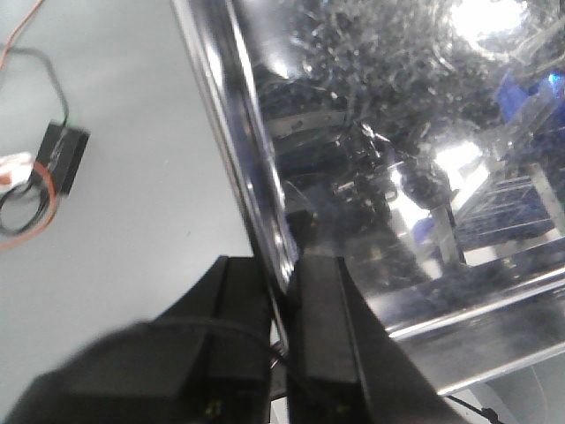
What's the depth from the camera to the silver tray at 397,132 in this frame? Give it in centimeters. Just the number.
16.4
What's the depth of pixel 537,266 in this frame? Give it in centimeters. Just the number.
19.1
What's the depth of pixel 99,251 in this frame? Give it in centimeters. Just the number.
107.5
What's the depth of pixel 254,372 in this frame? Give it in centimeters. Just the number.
7.3
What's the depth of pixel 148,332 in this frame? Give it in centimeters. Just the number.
7.1
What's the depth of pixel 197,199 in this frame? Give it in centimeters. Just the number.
113.4
